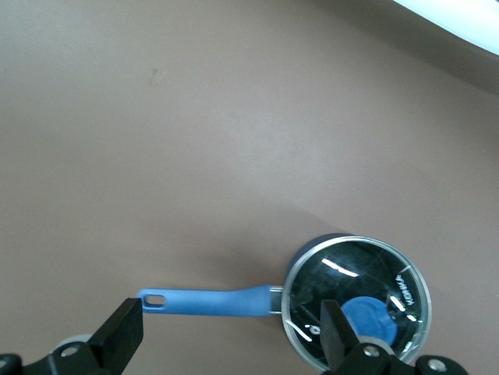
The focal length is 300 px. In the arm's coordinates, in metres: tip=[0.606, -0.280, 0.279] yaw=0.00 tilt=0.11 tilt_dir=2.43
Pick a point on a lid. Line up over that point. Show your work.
Lid: pixel (378, 288)
Spot straight below the gripper: (261, 228)
Offset right in the picture ≈ 0.142 m
Offset up in the picture ≈ -0.059 m
Picture right, in the arm's axes = (cos(yaw), sin(yaw)) = (cos(0.00), sin(0.00)) = (1.000, 0.000)
Picture up, in the arm's axes = (-sin(yaw), cos(yaw)) = (0.000, 1.000)
Move = offset right × picture right + offset up × picture up = 0.142 × (1.000, 0.000) + (-0.059) × (0.000, 1.000) = (0.142, -0.059) m
Target = tip + move = (0.606, -0.280) + (0.142, -0.059) = (0.748, -0.339) m
Distance to move = √(0.142² + (-0.059)²) = 0.154 m
Lined up to begin with (within 0.02 m)? 0.154 ≥ 0.02, so no
